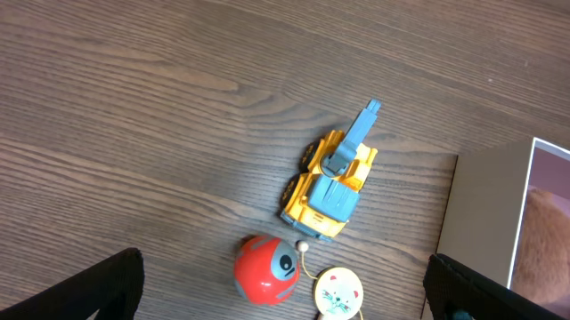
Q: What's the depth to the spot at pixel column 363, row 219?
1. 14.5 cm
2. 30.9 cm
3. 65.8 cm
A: 2.
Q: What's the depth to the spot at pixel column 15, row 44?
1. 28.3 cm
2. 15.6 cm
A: 1.
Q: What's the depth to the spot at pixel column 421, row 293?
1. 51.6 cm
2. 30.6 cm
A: 2.
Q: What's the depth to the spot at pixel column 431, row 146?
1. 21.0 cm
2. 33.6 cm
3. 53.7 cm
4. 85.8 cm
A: 2.
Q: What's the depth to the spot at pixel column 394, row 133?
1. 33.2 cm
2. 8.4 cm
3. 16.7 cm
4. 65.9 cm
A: 1.
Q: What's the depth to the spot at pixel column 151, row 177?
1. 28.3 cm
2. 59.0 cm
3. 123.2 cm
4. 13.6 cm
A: 1.
